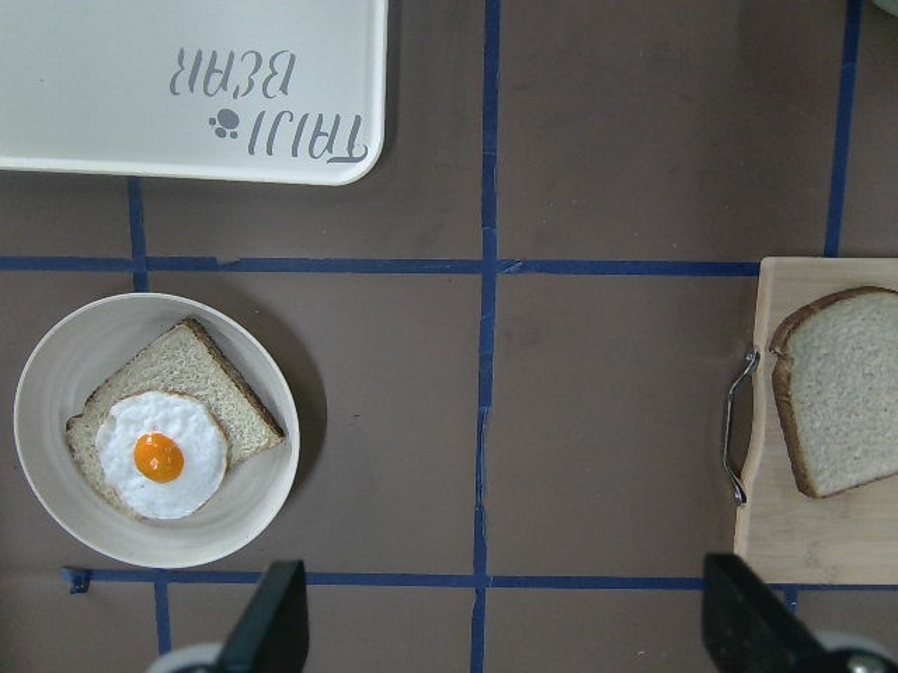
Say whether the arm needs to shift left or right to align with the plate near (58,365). left
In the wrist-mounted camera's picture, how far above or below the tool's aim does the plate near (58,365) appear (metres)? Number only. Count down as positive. -0.005
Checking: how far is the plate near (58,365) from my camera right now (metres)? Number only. 0.452
